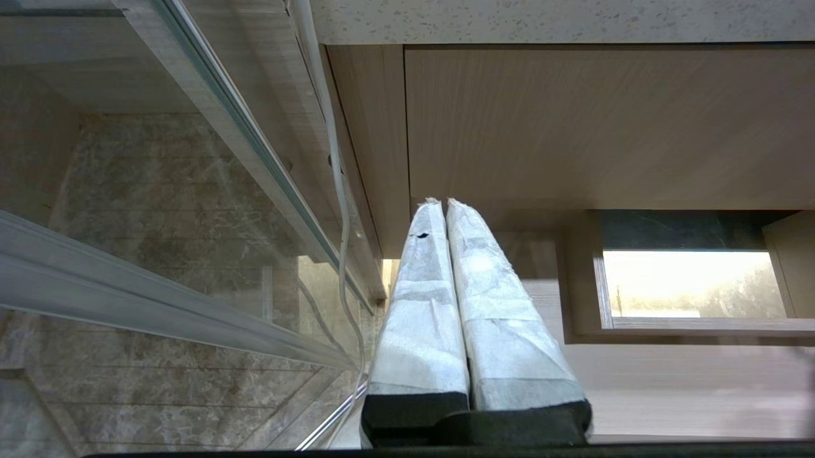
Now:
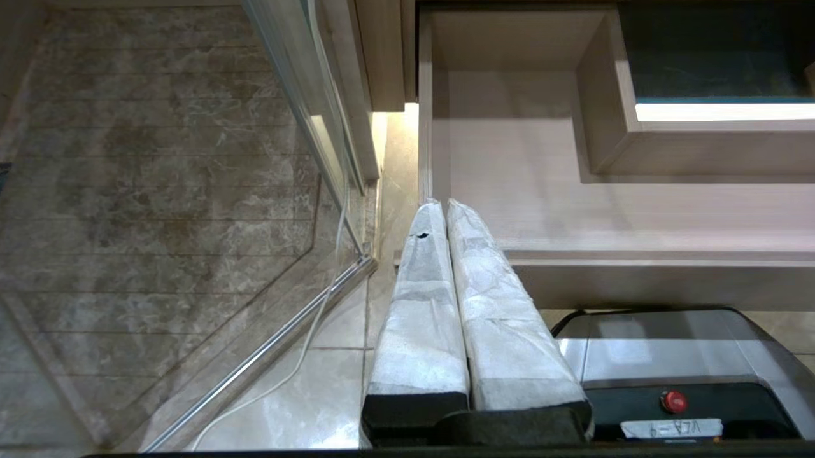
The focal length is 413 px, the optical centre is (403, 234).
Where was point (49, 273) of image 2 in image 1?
[92, 385]
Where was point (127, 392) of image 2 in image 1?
out of view
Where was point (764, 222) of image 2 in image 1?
[723, 383]
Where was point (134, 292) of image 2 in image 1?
[168, 404]
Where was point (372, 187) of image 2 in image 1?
[381, 304]
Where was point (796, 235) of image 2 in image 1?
[750, 396]
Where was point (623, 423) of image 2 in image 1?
out of view
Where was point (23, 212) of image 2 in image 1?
[66, 323]
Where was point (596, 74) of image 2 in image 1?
[580, 254]
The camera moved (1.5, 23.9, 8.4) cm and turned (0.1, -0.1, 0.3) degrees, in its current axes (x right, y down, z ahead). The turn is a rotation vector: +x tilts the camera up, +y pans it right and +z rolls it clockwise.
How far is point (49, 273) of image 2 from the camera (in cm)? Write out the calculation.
Match in image 1: (92, 385)
Lens distortion: small
Without the rotation = (92, 385) rotated by (-0.1, 0.1, -0.3) degrees = (94, 387)
Disparity in y = 387 - 273 = 114 px
Pixels from centre = 387 - 234 = 153 px
Depth = (focal length · move down - pixels from centre · move ahead) / disparity = (413 · 23.9 - 153 · 8.4) / 114 = (9870.7 - 1285.2) / 114 = 8585.5 / 114 = 75.3 cm
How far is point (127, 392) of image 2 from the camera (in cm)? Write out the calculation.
Match in image 1: out of view, so can't triangulate
Depth by eye ≈ 67.2 cm
